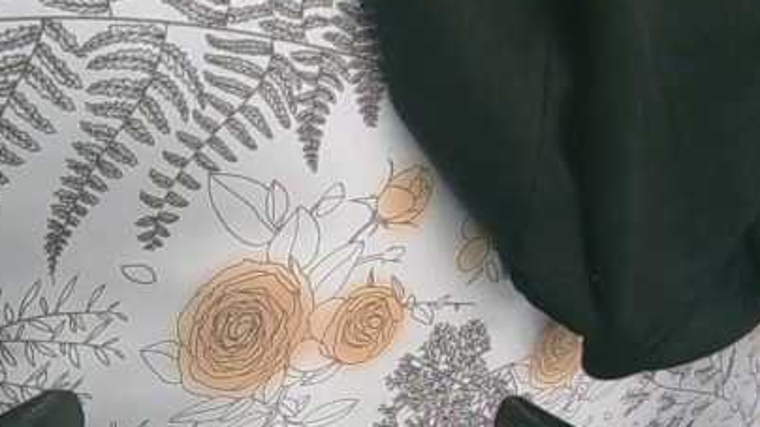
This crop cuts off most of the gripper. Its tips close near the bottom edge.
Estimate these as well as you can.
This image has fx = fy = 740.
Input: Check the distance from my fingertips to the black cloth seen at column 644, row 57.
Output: ~12.0 centimeters
